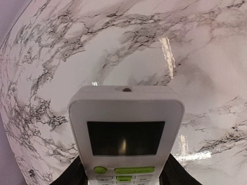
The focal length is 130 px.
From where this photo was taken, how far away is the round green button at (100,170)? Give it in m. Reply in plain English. That's 0.072 m.
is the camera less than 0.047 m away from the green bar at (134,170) no
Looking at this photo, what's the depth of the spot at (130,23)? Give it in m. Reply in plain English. I'd say 0.146 m.
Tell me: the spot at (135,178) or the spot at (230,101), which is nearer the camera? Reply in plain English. The spot at (135,178) is nearer the lens.
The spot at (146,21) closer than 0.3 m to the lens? yes
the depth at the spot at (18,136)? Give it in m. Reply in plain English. About 0.354 m from the camera.
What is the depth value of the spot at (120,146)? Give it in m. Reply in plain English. It's 0.066 m away.
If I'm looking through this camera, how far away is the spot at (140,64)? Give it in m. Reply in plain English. Approximately 0.148 m.
